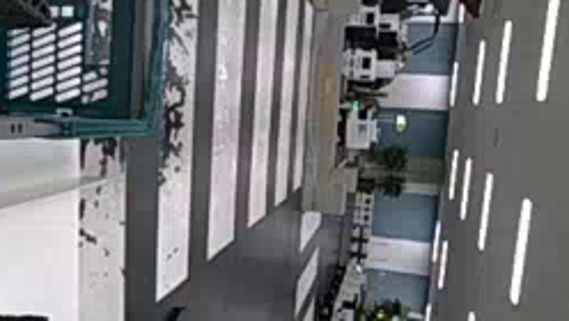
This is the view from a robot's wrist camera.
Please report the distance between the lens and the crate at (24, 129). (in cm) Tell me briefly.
Depth: 26 centimetres.

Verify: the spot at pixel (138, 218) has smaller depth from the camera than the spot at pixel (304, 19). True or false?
True

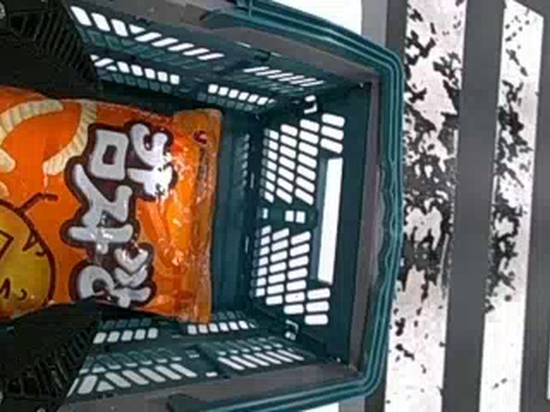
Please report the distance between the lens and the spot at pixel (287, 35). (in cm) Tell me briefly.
Depth: 19 centimetres.

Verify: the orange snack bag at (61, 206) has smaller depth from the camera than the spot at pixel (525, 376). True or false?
True

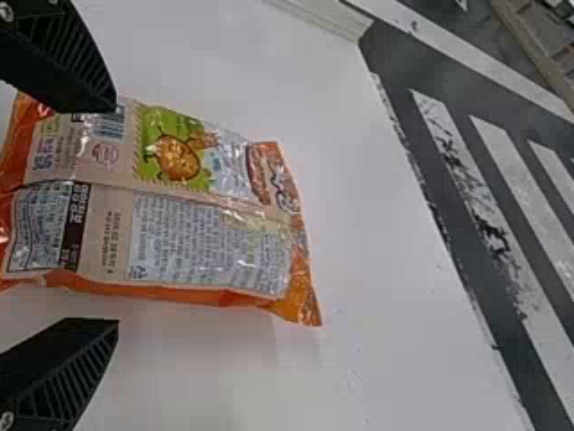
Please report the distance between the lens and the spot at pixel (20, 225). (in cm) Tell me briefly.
Depth: 20 centimetres.

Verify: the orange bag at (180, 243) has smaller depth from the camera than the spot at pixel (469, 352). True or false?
True

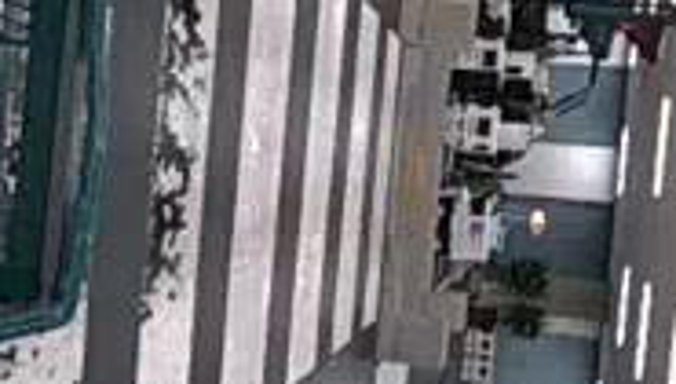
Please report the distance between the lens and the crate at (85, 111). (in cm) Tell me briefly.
Depth: 40 centimetres.

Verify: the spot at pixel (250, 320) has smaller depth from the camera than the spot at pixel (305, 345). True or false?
True

